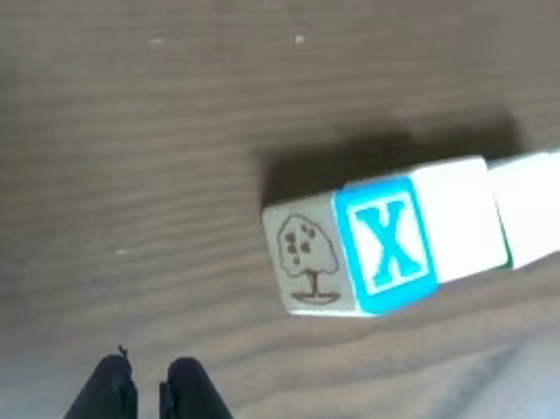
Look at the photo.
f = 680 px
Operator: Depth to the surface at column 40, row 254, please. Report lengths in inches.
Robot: approx. 6.2 in
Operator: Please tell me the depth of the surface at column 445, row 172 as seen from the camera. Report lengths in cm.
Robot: approx. 20.0 cm
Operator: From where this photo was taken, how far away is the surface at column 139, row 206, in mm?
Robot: approx. 174 mm
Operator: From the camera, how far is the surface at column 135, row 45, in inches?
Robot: approx. 7.1 in
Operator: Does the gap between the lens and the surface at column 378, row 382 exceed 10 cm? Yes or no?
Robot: yes
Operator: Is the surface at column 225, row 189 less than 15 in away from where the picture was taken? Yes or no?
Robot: yes
